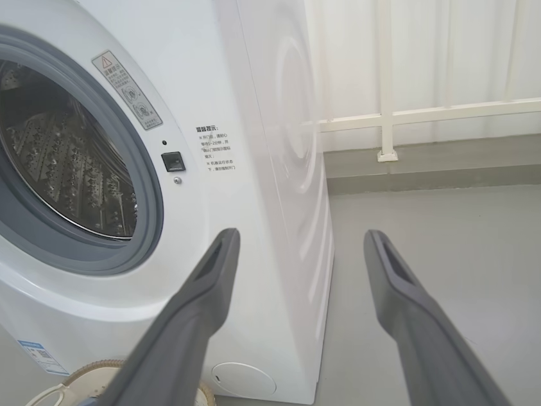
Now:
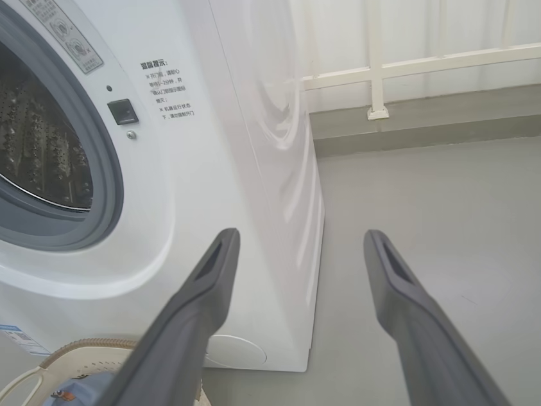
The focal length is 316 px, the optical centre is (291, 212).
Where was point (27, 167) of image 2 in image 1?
[65, 194]
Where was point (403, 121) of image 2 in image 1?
[411, 165]
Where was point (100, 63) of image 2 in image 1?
[160, 122]
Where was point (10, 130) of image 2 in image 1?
[53, 161]
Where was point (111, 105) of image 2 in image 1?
[164, 156]
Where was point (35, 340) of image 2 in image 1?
[55, 359]
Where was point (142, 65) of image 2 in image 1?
[197, 129]
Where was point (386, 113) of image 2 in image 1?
[395, 156]
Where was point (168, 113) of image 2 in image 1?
[213, 166]
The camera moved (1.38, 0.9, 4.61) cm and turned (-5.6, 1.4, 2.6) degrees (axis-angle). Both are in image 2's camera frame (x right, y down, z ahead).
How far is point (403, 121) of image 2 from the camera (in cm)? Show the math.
In image 1: (411, 165)
Lens distortion: small
Without the rotation = (411, 165) rotated by (5.6, -1.4, -2.6) degrees = (402, 128)
Disparity in y = 128 − 121 = 7 px, too small to triangulate
Depth by eye ≈ 107.5 cm
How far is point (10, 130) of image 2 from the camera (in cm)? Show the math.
In image 1: (53, 161)
Lens distortion: too large to triangulate
Depth by eye ≈ 59.4 cm
